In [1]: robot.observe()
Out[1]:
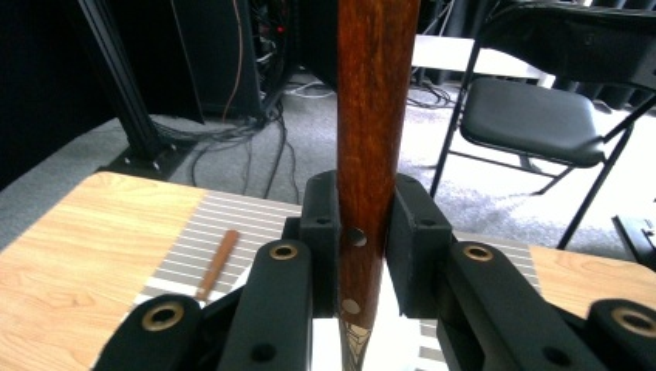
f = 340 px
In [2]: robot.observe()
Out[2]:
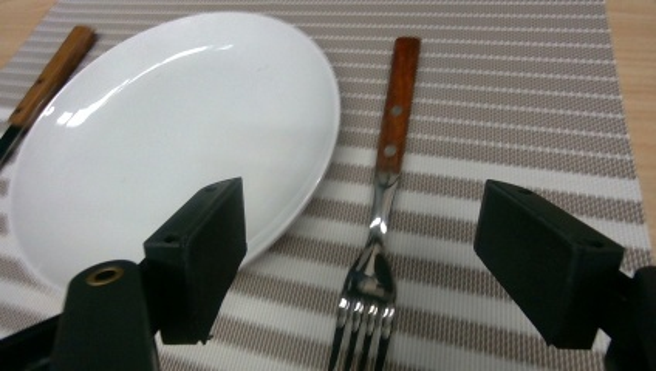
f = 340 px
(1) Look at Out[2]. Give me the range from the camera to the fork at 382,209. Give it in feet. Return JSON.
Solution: {"result_ft": 0.6}
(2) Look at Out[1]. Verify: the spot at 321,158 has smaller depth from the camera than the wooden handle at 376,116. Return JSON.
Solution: {"result": false}
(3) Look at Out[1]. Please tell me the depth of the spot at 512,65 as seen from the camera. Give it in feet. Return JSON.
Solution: {"result_ft": 5.1}
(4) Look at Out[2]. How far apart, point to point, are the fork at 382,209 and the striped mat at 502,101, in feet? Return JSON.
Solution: {"result_ft": 0.3}
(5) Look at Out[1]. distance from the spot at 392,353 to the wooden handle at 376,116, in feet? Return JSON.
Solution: {"result_ft": 1.0}
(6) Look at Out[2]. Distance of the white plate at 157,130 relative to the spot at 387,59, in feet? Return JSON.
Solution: {"result_ft": 0.5}
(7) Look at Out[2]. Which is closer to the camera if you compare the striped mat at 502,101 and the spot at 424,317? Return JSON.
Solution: {"result": "spot at 424,317"}
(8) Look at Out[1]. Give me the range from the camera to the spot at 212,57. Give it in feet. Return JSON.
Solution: {"result_ft": 4.7}
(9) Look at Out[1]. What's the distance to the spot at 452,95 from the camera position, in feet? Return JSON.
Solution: {"result_ft": 6.4}
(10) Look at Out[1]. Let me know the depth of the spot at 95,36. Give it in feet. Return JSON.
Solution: {"result_ft": 3.6}
